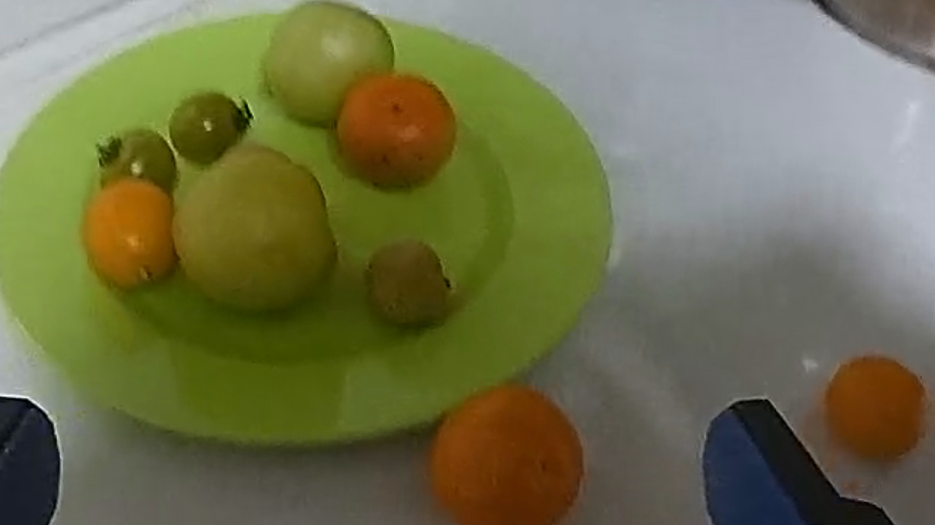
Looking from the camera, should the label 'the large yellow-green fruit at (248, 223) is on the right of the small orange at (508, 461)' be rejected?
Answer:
yes
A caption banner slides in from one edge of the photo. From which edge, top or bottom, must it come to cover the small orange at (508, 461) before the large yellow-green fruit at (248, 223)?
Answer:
bottom
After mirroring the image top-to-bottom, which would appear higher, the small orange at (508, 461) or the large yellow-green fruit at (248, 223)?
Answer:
the small orange
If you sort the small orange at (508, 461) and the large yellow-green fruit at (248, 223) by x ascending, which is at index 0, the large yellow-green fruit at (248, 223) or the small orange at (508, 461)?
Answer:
the large yellow-green fruit
